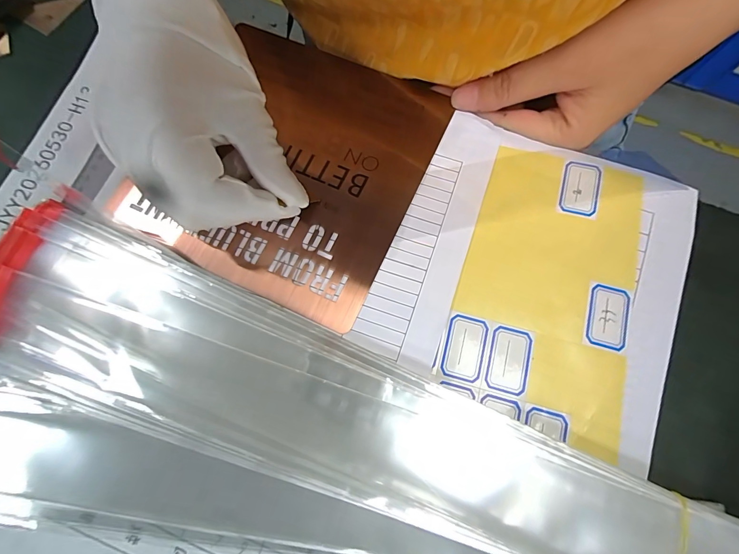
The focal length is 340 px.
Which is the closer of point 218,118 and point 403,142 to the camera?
point 218,118

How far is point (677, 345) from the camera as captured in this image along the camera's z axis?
167 mm

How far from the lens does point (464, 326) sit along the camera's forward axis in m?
0.173

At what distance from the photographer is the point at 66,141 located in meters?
0.206

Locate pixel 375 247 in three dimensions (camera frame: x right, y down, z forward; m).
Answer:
(0.003, -0.016, 0.185)

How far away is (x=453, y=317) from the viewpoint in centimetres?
17.4

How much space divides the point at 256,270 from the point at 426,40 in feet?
0.528

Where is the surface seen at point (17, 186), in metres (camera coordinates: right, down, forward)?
(-0.204, -0.052, 0.197)

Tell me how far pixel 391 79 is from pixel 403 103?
0.064 feet

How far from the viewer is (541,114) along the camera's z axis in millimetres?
199

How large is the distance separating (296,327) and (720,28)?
0.245 metres

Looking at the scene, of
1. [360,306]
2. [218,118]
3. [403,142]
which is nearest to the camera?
[218,118]

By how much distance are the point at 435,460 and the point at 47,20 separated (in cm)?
40.1

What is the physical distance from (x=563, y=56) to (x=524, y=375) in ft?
0.527

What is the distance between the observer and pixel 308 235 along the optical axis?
0.188 m

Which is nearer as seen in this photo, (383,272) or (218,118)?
(218,118)

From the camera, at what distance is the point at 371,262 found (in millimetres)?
183

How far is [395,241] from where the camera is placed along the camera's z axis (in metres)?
0.186

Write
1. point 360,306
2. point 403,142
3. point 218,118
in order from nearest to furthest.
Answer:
1. point 218,118
2. point 360,306
3. point 403,142

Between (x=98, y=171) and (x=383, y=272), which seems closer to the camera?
(x=383, y=272)

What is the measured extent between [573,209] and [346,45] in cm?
17.6

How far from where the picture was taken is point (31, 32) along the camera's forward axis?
23.0cm

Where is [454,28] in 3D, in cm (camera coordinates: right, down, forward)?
(4.6, -13.4, 18.6)
